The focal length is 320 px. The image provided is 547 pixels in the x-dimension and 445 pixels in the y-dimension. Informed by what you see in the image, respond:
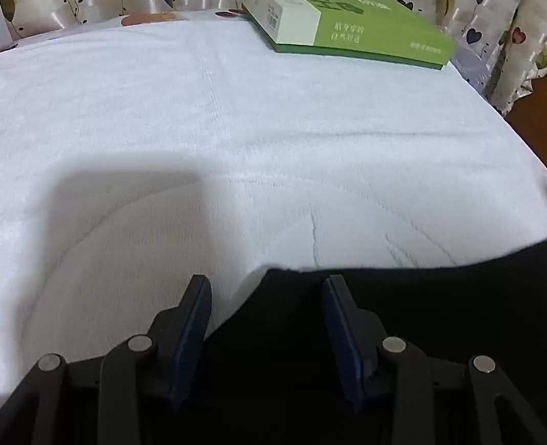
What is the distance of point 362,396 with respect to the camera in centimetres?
6.7

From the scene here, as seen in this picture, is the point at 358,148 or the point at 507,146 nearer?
the point at 358,148

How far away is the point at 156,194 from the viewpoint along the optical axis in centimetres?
14.8

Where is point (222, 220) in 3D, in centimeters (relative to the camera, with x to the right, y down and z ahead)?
(-2.4, -0.1, 14.7)

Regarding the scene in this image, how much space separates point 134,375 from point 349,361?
5.6 cm

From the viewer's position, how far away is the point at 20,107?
0.539 ft

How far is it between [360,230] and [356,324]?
78 mm

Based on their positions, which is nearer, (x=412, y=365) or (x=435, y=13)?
(x=412, y=365)

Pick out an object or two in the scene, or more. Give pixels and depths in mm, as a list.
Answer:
- black pants (424, 310): 134 mm
- white towel (117, 135): 165 mm

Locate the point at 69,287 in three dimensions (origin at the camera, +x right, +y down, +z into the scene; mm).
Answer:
(-86, 29, 112)

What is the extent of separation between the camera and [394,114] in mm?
235

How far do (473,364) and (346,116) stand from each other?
0.623 feet

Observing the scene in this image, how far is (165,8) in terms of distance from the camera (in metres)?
0.33

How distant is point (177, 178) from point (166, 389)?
0.368ft

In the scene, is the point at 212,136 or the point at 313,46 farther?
the point at 313,46

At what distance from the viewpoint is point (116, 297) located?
4.54 inches

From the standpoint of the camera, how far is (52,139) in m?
0.15

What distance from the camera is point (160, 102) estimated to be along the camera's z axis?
18.9 centimetres
